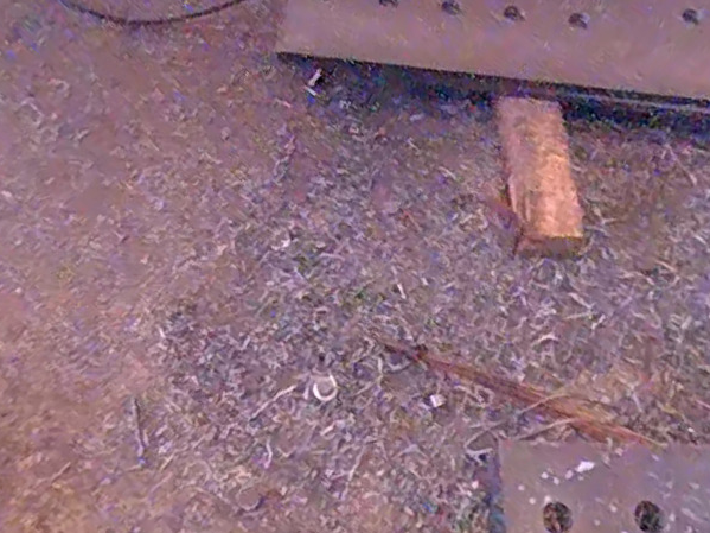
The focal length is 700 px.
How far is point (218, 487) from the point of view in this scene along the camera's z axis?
2.195 feet

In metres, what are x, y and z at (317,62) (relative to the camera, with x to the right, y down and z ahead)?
(-0.052, -0.279, 0.949)

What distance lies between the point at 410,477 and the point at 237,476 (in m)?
0.168

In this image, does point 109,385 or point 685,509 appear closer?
point 685,509

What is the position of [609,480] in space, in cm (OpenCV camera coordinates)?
(21.1, 17.7, 58.2)

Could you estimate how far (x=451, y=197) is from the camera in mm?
842

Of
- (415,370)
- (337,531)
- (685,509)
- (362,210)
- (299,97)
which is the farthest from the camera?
(299,97)

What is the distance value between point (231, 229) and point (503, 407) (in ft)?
1.180

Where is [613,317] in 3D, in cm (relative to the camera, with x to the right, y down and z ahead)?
(28.4, 5.6, 77.2)

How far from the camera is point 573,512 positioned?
57.5 cm

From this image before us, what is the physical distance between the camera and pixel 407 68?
0.951m

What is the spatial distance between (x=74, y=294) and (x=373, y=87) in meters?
0.466

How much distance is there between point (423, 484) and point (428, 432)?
5.1 cm

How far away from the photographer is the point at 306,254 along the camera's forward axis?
77.8cm

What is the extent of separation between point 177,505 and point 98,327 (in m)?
0.210

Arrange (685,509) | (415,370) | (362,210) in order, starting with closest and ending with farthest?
(685,509), (415,370), (362,210)

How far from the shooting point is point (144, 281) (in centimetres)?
76.7

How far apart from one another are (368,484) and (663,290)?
0.396m

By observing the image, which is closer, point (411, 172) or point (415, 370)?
point (415, 370)

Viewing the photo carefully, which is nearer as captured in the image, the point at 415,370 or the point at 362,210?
the point at 415,370

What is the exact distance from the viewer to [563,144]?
2.727ft

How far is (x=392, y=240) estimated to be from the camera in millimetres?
804

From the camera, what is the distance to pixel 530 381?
72.5 cm
